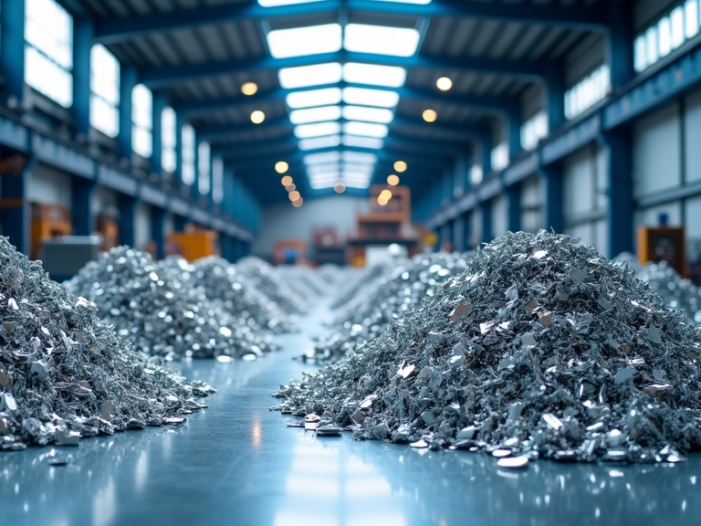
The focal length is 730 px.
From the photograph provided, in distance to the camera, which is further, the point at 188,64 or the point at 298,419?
the point at 188,64

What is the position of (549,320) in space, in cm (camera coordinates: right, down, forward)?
(105, 30, 390)

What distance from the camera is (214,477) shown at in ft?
10.1

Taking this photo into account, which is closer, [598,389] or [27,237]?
[598,389]

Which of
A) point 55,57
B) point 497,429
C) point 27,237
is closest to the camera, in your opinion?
point 497,429

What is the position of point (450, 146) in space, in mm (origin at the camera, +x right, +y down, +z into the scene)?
(5376, -6286, 39548)

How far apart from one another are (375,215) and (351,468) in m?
33.8

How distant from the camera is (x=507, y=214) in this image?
2980cm

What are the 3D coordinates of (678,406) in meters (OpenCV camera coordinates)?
(1.64, 0.72, 3.72)

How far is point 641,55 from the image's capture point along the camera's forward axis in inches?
743

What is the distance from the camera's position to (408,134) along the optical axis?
3719 cm

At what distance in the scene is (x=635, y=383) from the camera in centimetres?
374

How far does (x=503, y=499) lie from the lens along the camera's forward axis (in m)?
2.80

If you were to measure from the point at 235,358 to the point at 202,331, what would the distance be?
457 mm

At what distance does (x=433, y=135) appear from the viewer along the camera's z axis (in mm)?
37795

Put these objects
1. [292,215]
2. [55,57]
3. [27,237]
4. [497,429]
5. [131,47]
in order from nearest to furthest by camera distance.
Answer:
1. [497,429]
2. [27,237]
3. [55,57]
4. [131,47]
5. [292,215]

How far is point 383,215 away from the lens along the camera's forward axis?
36837 millimetres

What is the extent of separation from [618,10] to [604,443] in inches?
714

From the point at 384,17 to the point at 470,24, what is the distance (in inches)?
101

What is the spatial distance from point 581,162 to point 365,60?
7736 millimetres

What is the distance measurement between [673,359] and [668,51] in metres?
15.5

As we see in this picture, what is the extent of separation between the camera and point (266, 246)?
56753mm
